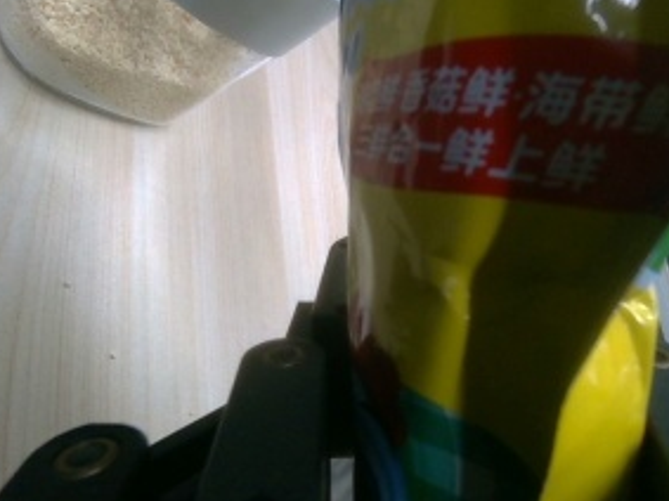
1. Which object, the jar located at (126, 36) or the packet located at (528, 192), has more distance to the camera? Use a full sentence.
Comparing the jar located at (126, 36) with the packet located at (528, 192), the object at greater depth is the jar.
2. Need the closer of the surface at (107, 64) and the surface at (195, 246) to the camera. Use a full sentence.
Comparing the surface at (107, 64) and the surface at (195, 246), the smaller distance from the camera belongs to the surface at (107, 64).
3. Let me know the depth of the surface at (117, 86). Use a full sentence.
The surface at (117, 86) has a depth from the camera of 188 millimeters.
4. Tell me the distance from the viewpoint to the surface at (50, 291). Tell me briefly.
The scene depth at the surface at (50, 291) is 173 millimeters.
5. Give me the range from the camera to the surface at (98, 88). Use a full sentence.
The surface at (98, 88) has a depth from the camera of 189 millimeters.
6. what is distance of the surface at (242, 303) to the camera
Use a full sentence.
The distance from the camera to the surface at (242, 303) is 234 millimeters.
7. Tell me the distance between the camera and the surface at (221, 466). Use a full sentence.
From where the picture was taken, the surface at (221, 466) is about 59 millimeters away.
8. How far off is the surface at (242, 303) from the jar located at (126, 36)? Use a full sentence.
distance from the jar located at (126, 36) to the surface at (242, 303) is roughly 115 millimeters
